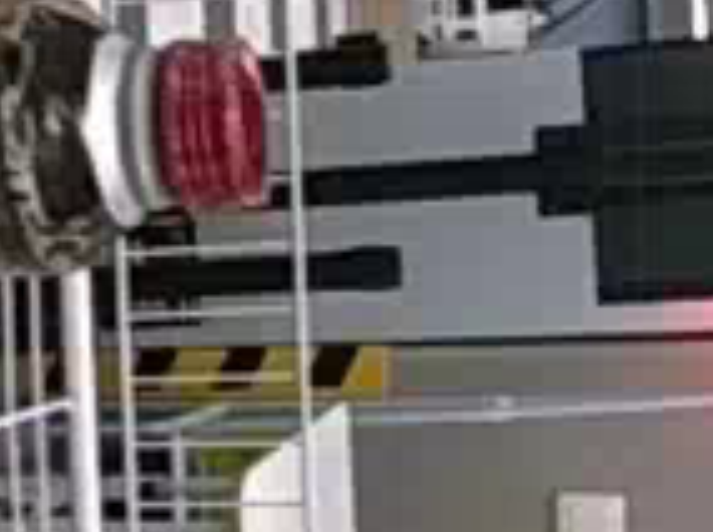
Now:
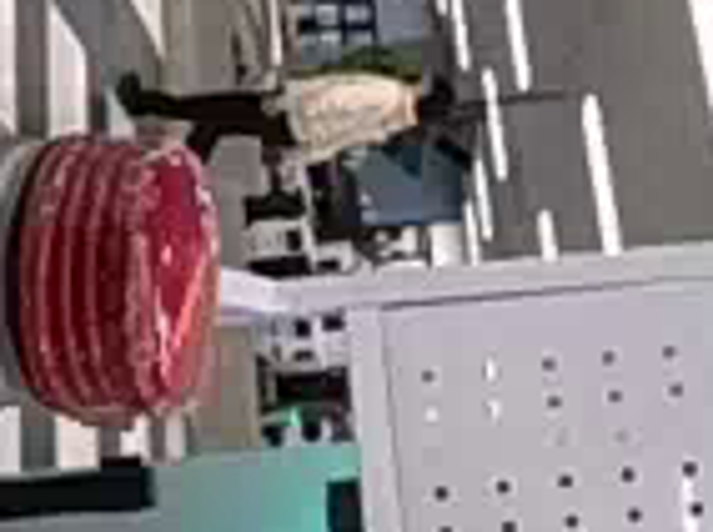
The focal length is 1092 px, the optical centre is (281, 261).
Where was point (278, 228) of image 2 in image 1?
out of view
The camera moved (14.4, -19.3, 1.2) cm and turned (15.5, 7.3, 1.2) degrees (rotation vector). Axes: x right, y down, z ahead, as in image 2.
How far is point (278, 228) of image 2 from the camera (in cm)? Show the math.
Match in image 1: out of view, so can't triangulate
Depth ≈ 965.9 cm
